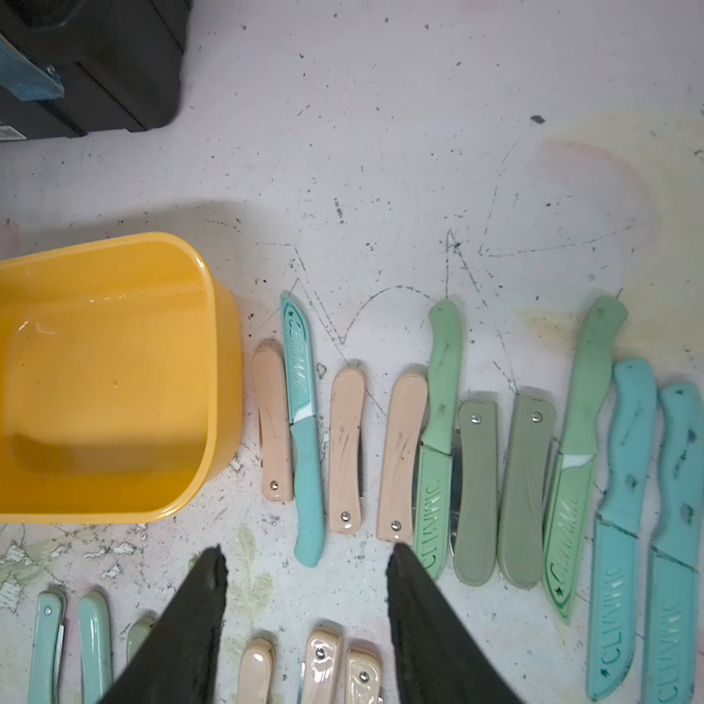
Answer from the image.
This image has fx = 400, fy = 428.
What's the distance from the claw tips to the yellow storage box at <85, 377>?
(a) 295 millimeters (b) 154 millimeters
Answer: (a)
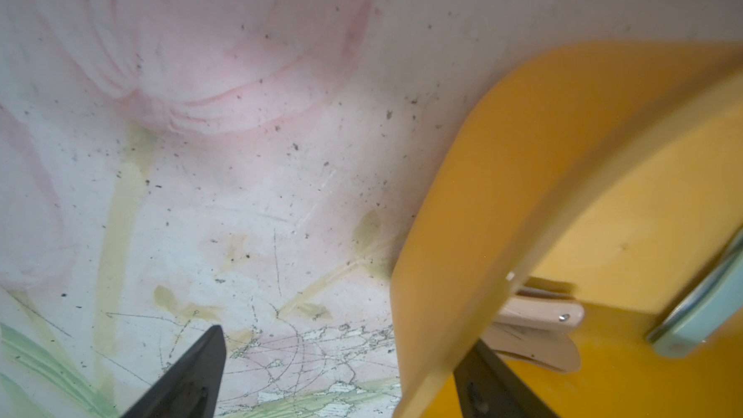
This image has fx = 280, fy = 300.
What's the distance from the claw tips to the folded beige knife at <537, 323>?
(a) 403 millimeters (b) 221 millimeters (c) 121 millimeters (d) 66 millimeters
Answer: (c)
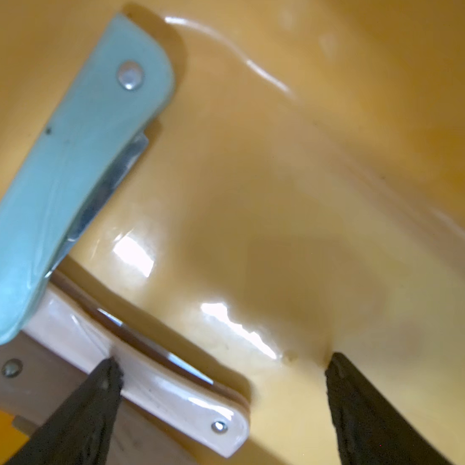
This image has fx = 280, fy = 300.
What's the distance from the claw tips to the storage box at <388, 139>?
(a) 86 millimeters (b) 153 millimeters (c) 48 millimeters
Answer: (a)
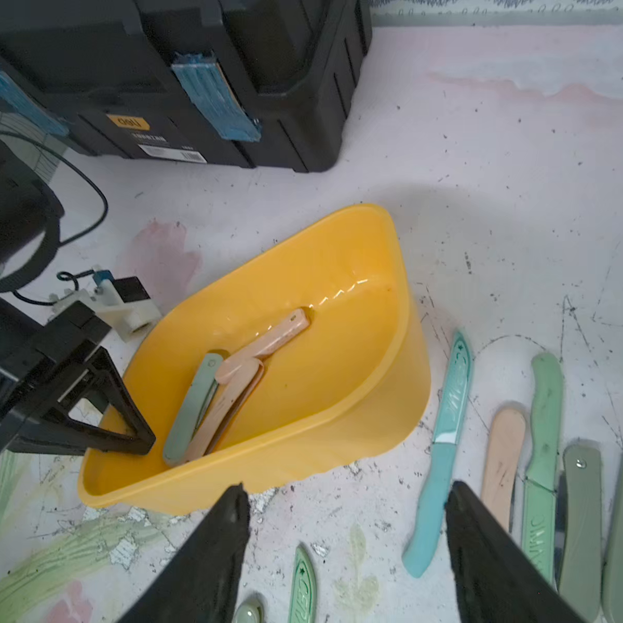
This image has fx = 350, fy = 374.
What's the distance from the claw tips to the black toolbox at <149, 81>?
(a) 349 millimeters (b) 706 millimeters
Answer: (a)
